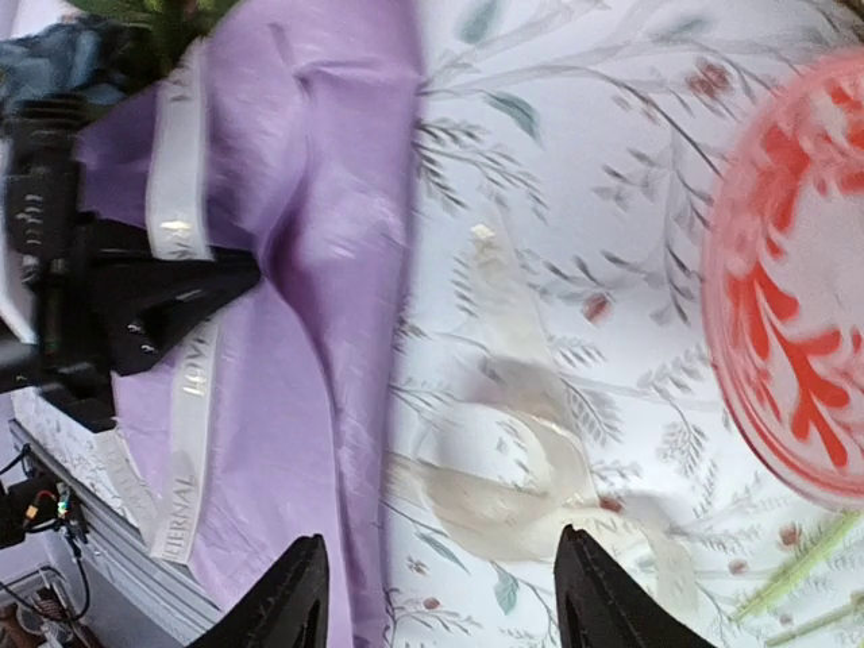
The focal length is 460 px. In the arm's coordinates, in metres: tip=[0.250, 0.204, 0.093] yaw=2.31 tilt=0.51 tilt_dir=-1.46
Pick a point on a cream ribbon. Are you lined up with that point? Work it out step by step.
Cream ribbon: at (496, 520)
Going straight down, the gripper lands at: (531, 425)
Error right in the image ≈ -0.013 m
Error up in the image ≈ -0.047 m
Image right, in the arm's axes = (cos(yaw), sin(yaw)) = (cos(2.31), sin(2.31)) = (-0.674, 0.739)
Image up, in the arm's axes = (-sin(yaw), cos(yaw)) = (-0.739, -0.674)
Move = error right · image right + error up · image up = -0.013 · (-0.674, 0.739) + (-0.047) · (-0.739, -0.674) = (0.043, 0.022) m
New position = tip + move = (0.250, 0.204) + (0.043, 0.022) = (0.293, 0.226) m
Distance to move = √(0.043² + 0.022²) = 0.048 m
Lined up (within 0.02 m)? 0.048 ≥ 0.02, so no
